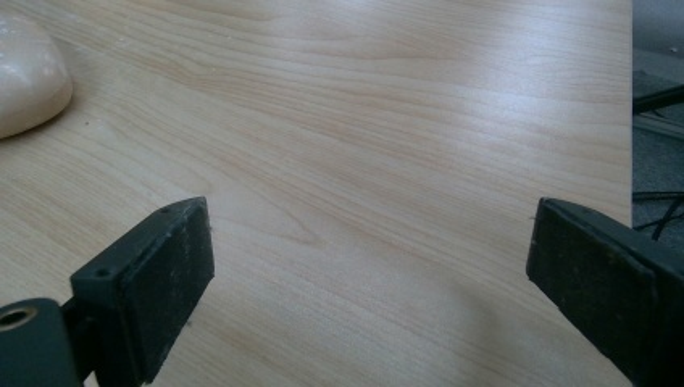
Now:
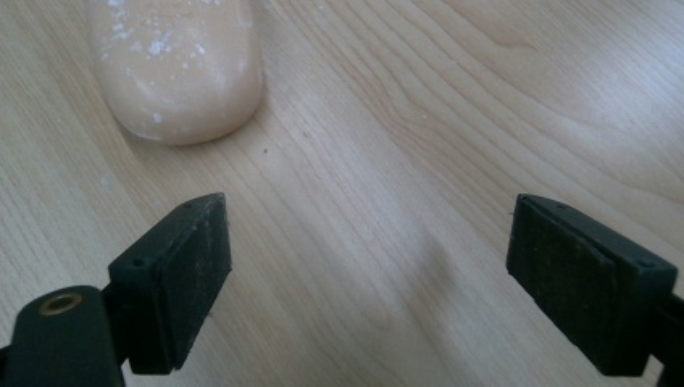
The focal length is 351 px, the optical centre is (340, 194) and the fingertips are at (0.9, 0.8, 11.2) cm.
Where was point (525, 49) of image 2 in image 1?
[281, 18]
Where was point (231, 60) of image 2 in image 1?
[28, 54]
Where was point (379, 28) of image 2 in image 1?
[169, 37]
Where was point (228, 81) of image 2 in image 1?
[27, 68]
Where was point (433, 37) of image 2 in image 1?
[211, 30]
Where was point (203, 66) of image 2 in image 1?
[2, 62]
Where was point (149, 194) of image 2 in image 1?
out of view
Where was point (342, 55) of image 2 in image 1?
[142, 57]
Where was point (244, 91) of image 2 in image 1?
[46, 75]
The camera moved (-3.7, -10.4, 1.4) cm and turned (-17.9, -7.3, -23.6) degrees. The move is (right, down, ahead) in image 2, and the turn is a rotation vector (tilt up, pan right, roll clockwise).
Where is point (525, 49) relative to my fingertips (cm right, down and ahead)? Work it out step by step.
Same point in image 1: (281, 18)
Lens distortion: small
Corrected for the turn = (281, 18) rotated by (17.9, 7.3, 23.6) degrees = (437, -151)
Parallax in y = -151 − 49 = -200 px
Pixels from centre = -151 − 194 = -345 px
Depth = (focal length × move down − pixels from centre × move ahead) ÷ parallax = (351 × (-10.4) − (-345) × 1.4) ÷ (-200) = (-3650.4 − (-483)) ÷ (-200) = -3167.4 ÷ (-200) = 15.8 cm
Right of the camera = (x − centre x) × depth ÷ focal length = (525 − 340) × 15.8 ÷ 351 = 8.3 cm
Down from the camera = (y − centre y) × depth ÷ focal length = (49 − 194) × 15.8 ÷ 351 = -6.5 cm
Offset = (right, down, depth) − fingertips = (8.3, -6.5, 15.8) − (0.9, 0.8, 11.2) = (7.4, -7.3, 4.6) cm
Between the fingers? no
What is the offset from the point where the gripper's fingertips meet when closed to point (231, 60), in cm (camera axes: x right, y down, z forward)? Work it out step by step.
Same point in image 1: (28, 54)
Lens distortion: small
Corrected for the turn = (28, 54) rotated by (17.9, 7.3, 23.6) degrees = (148, -205)
Parallax in y = -205 − 60 = -265 px
Pixels from centre = -205 − 194 = -399 px
Depth = (focal length × move down − pixels from centre × move ahead) ÷ parallax = (351 × (-10.4) − (-399) × 1.4) ÷ (-265) = (-3650.4 − (-558.6)) ÷ (-265) = -3091.8 ÷ (-265) = 11.7 cm
Right of the camera = (x − centre x) × depth ÷ focal length = (231 − 340) × 11.7 ÷ 351 = -3.6 cm
Down from the camera = (y − centre y) × depth ÷ focal length = (60 − 194) × 11.7 ÷ 351 = -4.5 cm
Offset = (right, down, depth) − fingertips = (-3.6, -4.5, 11.7) − (0.9, 0.8, 11.2) = (-4.5, -5.3, 0.5) cm
Between the fingers? no
